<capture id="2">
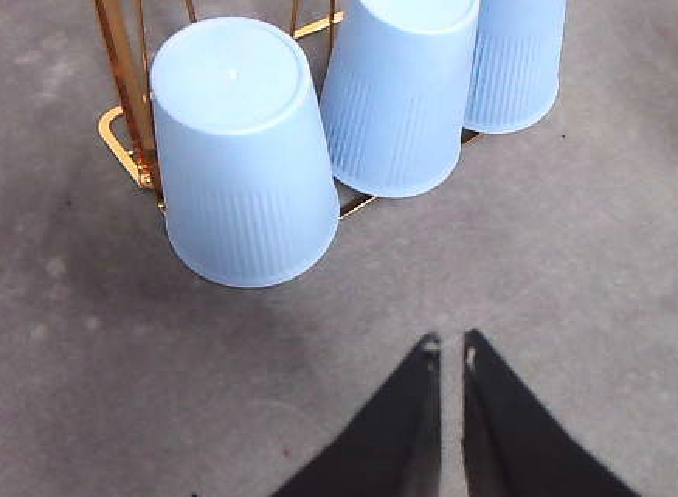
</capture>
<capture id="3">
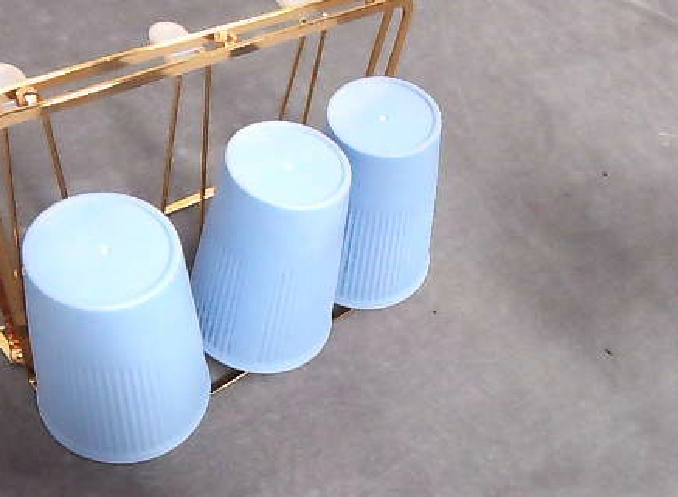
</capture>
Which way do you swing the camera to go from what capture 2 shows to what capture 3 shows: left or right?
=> right
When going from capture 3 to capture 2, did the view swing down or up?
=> down
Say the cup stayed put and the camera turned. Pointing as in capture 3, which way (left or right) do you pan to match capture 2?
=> left
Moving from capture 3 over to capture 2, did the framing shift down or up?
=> down
